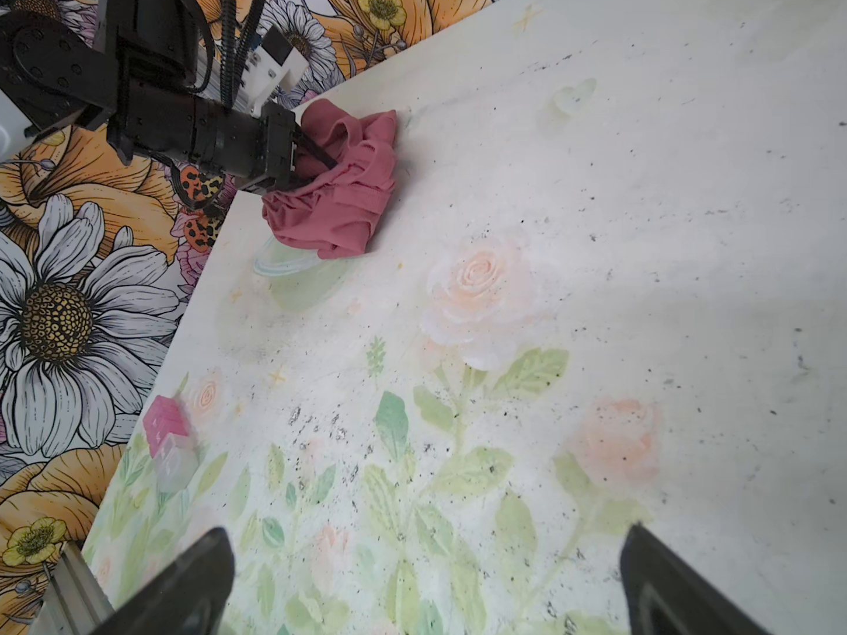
For the fingers to line up with the cloth at 325,218, the hand should shift 97 millimetres to the left.
The remaining forward travel before the fingers are even with the cloth at 325,218 is 338 millimetres.
